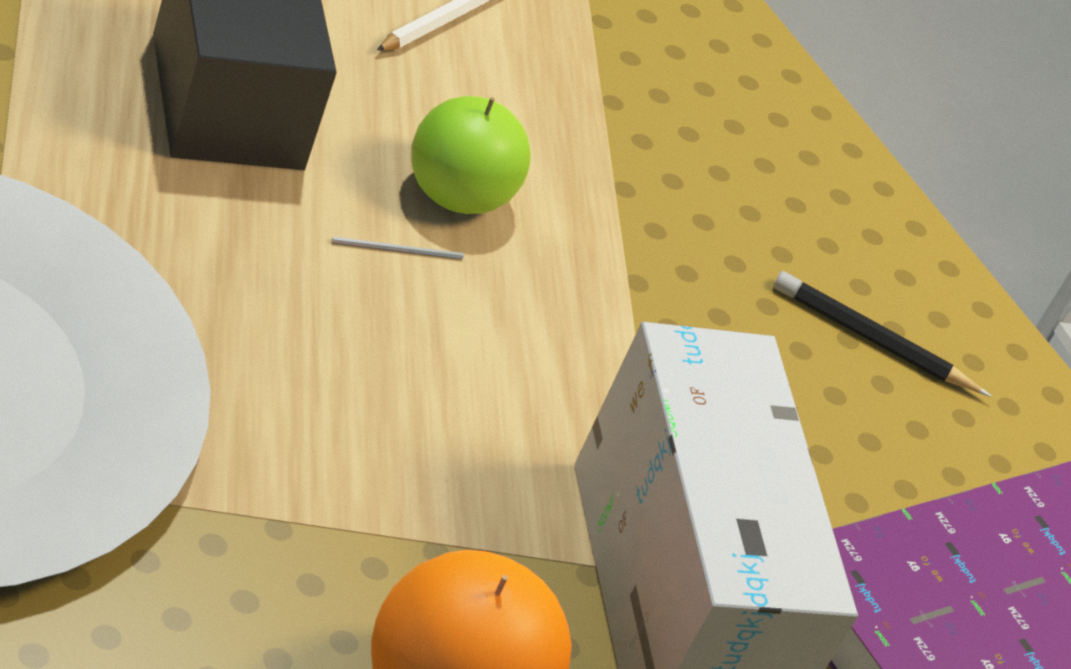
The depth of the pencil at column 873, row 332 is 1.30 m.
The 3D distance between the box at column 243, row 79 and the pencil at column 873, row 332 comes to 0.35 m.
In camera coordinates, the box at column 243, row 79 has a depth of 1.21 m.
The image puts the spot at column 837, row 514 at a depth of 1.21 m.
Between the spot at column 500, row 146 and the spot at column 1023, row 267, the nearer to the camera turns out to be the spot at column 500, row 146.
